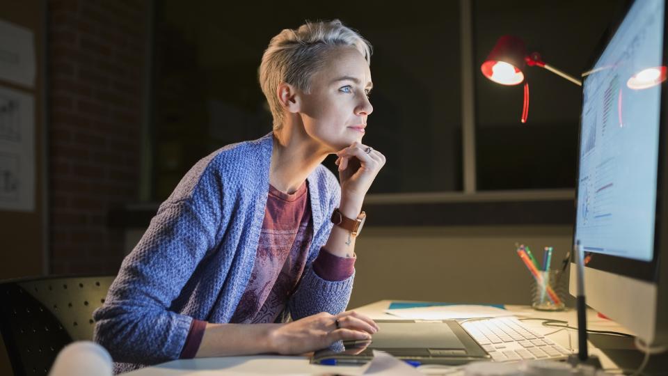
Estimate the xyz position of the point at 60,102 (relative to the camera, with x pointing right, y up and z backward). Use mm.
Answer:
(-1218, 379, -2602)

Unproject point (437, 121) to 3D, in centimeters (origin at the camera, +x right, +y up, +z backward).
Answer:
(46, 29, -260)

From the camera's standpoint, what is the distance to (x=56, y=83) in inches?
103

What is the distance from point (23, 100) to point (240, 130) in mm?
969

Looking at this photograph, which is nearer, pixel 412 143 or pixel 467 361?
pixel 467 361

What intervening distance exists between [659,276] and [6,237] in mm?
2414

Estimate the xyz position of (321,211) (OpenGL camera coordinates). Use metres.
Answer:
(-0.03, -0.06, -1.44)

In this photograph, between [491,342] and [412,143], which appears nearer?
[491,342]

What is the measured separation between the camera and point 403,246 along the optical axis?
232cm

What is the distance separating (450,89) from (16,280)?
195cm

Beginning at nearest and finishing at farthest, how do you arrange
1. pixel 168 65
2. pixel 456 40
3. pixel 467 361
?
pixel 467 361, pixel 456 40, pixel 168 65

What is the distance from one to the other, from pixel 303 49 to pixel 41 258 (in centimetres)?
179

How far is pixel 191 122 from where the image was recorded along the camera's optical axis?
119 inches

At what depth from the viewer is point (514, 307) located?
161cm

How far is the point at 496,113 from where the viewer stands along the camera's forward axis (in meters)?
2.53

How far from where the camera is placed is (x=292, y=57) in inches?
52.8

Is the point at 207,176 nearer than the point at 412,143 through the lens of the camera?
Yes

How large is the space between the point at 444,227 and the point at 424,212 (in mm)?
93

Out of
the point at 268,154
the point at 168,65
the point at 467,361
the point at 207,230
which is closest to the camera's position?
the point at 467,361

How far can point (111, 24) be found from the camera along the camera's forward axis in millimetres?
2848

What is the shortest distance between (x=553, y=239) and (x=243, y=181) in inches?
52.8

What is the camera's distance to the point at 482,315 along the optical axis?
4.42ft

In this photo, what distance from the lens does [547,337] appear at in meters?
1.07
